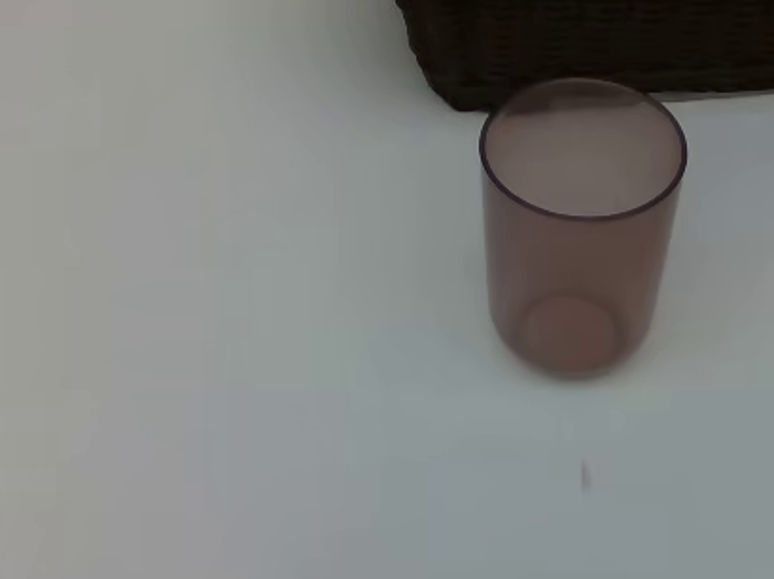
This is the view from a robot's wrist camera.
How much jaw opening does the cup require? Answer: 6.4cm.
Before I go further, how long is the cup? Answer: 10.7cm.
